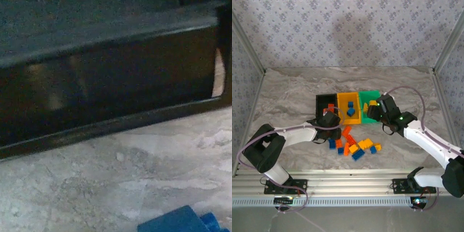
Along the camera's viewing axis, the spot at column 63, row 131 is 2.7 inches out.
The spot at column 210, row 95 and the spot at column 11, row 171 differ in depth, and the closer of them is the spot at column 210, row 95.
Of the spot at column 9, row 146 and the spot at column 78, row 206, the camera is farther from the spot at column 78, row 206.
When the spot at column 105, row 224 and the spot at column 188, row 74 are compared by distance to the camera, the closer is the spot at column 188, row 74.
